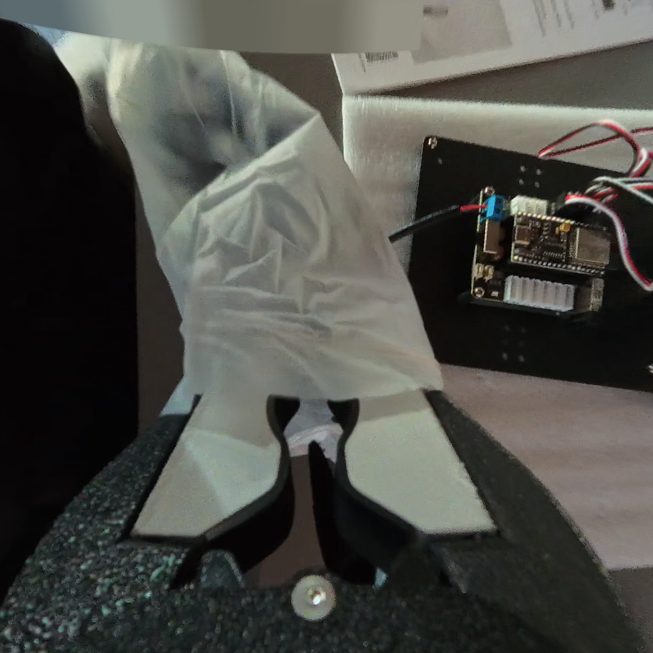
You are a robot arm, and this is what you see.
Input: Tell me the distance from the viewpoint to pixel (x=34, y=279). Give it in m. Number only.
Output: 0.220
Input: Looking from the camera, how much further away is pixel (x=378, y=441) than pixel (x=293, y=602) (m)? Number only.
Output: 0.031
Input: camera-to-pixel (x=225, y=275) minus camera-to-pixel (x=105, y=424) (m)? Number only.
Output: -0.158
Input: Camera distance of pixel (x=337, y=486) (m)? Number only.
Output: 0.073
